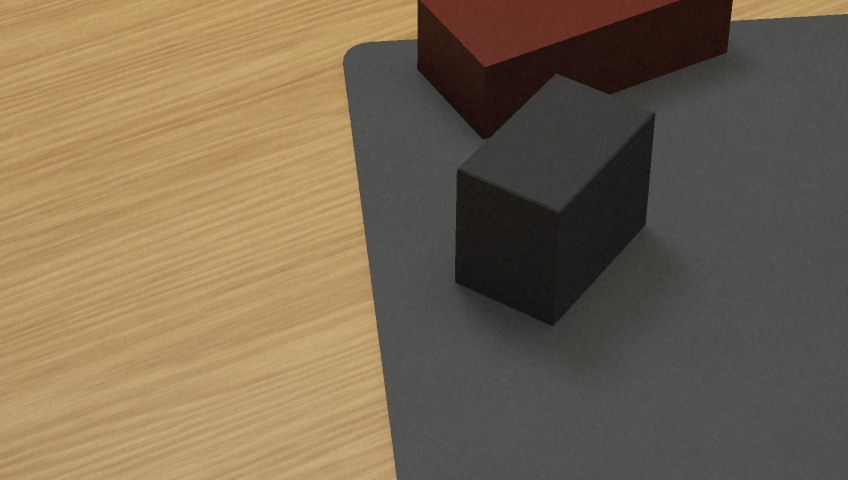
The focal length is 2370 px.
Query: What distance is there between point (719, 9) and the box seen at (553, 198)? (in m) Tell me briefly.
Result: roughly 0.199 m
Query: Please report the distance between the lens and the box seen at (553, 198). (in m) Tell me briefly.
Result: 0.934 m from the camera.
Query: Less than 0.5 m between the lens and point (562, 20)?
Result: no
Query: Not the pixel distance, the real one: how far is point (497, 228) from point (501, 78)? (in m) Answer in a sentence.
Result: The distance is about 0.111 m.
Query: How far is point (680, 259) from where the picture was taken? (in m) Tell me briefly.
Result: Roughly 1.001 m from the viewpoint.
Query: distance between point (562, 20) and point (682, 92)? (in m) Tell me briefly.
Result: ~0.070 m
